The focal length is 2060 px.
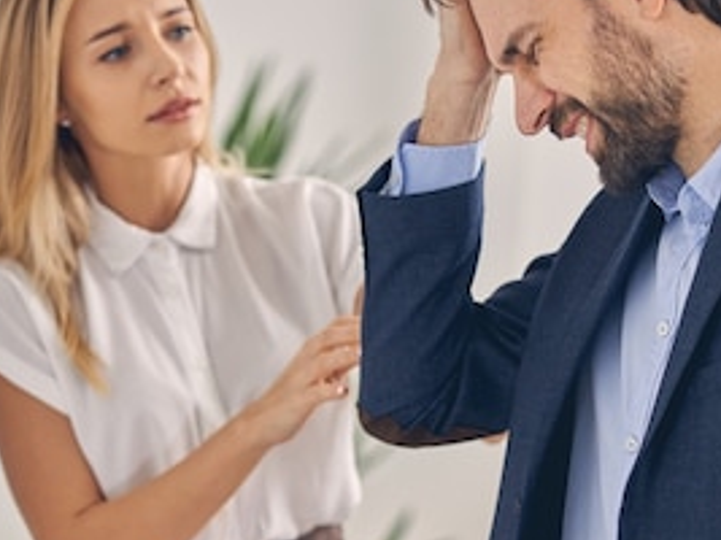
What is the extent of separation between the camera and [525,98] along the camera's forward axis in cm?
166

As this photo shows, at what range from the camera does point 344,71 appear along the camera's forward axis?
4.16 meters

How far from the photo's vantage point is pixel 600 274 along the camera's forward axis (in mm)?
1674

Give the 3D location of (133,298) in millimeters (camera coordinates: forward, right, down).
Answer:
(2353, -257, 32)

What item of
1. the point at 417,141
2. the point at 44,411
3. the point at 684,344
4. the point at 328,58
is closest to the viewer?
the point at 684,344

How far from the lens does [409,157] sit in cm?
180

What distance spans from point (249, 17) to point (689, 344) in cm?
278

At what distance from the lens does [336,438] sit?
7.84 ft

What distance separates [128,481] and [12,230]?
1.01 feet

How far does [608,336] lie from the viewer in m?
1.69

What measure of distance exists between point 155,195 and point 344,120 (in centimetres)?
181

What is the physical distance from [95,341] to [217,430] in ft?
0.60

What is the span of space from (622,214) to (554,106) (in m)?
0.12

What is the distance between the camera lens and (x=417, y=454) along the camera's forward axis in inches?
165

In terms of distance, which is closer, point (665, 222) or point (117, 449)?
point (665, 222)

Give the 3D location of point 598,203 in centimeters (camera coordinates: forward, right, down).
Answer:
(176, 20, -6)

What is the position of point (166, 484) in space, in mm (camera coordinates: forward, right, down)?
(2176, -204, 226)

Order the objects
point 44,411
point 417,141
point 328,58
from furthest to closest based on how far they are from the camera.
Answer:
point 328,58 → point 44,411 → point 417,141

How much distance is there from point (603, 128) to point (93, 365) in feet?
2.82

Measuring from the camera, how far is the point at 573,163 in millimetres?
4181

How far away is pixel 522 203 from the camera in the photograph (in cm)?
414

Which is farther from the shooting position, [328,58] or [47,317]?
[328,58]

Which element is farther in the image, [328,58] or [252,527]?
[328,58]
